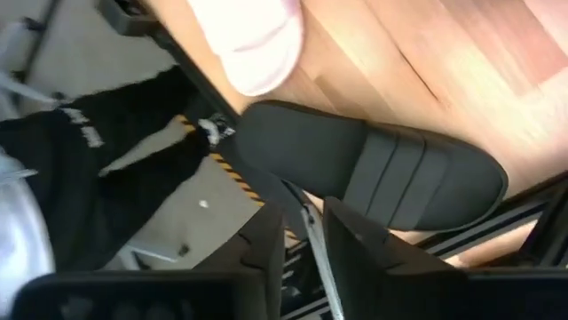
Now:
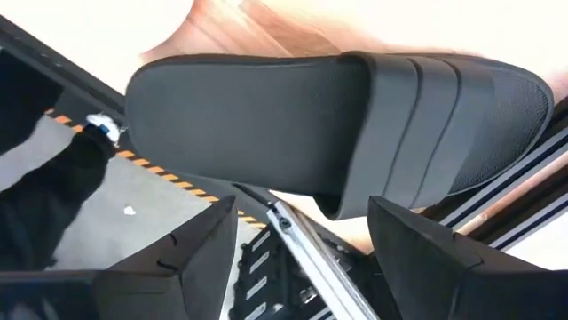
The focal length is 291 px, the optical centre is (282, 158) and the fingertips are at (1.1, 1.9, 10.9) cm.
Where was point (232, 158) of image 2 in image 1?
[288, 165]
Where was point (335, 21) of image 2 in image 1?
[370, 98]
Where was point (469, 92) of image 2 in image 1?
[431, 157]
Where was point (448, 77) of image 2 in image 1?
[417, 146]
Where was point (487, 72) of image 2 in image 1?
[450, 149]
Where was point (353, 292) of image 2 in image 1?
[334, 287]
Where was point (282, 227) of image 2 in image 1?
[309, 222]
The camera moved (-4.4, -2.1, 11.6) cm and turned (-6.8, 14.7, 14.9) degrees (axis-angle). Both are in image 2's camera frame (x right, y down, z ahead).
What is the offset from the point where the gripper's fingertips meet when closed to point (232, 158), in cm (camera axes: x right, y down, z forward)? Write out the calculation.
Match in image 1: (288, 165)
Lens distortion: small
Without the rotation = (288, 165) rotated by (6.8, -14.7, -14.9) degrees = (210, 138)
Disparity in x = 210 - 232 = -22 px
Pixels from centre = 210 - 282 = -72 px
Depth = (focal length * move right - pixels from centre * move ahead) / disparity = (291 * (-4.4) - (-72) * 11.6) / (-22) = (-1280.4 - (-835.2)) / (-22) = -445.2 / (-22) = 20.2 cm
Right of the camera = (x - centre x) * depth / focal length = (232 - 282) * 20.2 / 291 = -3.5 cm
Down from the camera = (y - centre y) * depth / focal length = (158 - 158) * 20.2 / 291 = 0.0 cm
Offset = (right, down, depth) - fingertips = (-3.5, 0.0, 20.2) - (1.1, 1.9, 10.9) = (-4.6, -1.9, 9.3) cm
Would closing now pinch that exact spot? no
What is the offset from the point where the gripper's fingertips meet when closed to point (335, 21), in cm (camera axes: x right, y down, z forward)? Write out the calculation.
Match in image 1: (370, 98)
Lens distortion: small
Without the rotation = (370, 98) rotated by (6.8, -14.7, -14.9) degrees = (273, 53)
Disparity in x = 273 - 335 = -62 px
Pixels from centre = 273 - 282 = -9 px
Depth = (focal length * move right - pixels from centre * move ahead) / disparity = (291 * (-4.4) - (-9) * 11.6) / (-62) = (-1280.4 - (-104.4)) / (-62) = -1176 / (-62) = 19.0 cm
Right of the camera = (x - centre x) * depth / focal length = (335 - 282) * 19.0 / 291 = 3.5 cm
Down from the camera = (y - centre y) * depth / focal length = (21 - 158) * 19.0 / 291 = -8.9 cm
Offset = (right, down, depth) - fingertips = (3.5, -8.9, 19.0) - (1.1, 1.9, 10.9) = (2.4, -10.8, 8.1) cm
Would closing now pinch that exact spot? no
